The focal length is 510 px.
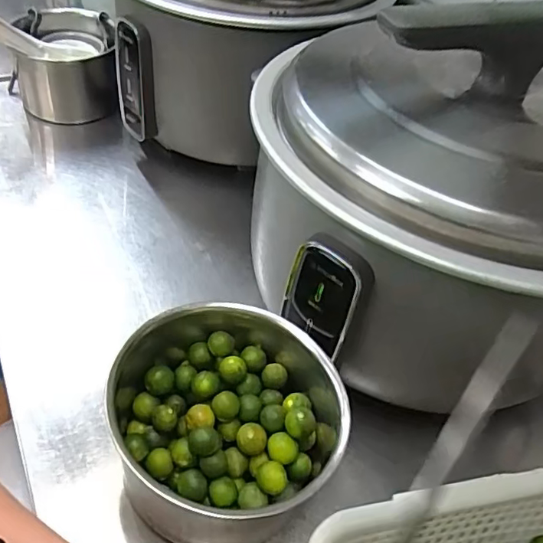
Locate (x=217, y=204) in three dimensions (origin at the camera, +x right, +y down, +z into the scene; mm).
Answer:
(-84, -98, 753)

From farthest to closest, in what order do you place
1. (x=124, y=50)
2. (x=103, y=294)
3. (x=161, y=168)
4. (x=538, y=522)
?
(x=161, y=168), (x=124, y=50), (x=103, y=294), (x=538, y=522)

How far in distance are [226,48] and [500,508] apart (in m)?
0.592

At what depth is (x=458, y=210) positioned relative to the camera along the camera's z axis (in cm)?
38.1

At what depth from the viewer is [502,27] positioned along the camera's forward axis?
428 mm

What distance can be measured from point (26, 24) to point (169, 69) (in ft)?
1.078

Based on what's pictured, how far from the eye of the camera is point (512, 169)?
1.302 ft

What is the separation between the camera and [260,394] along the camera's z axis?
490 mm

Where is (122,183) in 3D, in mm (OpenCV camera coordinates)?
(-236, -136, 775)

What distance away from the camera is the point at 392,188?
39.6cm

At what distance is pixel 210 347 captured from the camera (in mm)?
488

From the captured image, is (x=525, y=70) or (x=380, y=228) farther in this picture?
(x=525, y=70)

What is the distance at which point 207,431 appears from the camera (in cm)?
43.4

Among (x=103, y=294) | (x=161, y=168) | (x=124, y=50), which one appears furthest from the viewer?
(x=161, y=168)

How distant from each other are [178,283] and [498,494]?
0.412 metres

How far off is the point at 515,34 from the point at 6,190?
0.659m

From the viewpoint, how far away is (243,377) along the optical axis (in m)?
0.488

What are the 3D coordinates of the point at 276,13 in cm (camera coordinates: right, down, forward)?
(0.1, -32.0, 65.1)

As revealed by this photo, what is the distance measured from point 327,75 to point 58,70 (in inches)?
20.26

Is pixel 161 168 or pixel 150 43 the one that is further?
pixel 161 168

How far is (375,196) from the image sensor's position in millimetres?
403

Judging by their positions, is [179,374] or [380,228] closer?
[380,228]

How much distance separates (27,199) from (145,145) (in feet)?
0.693
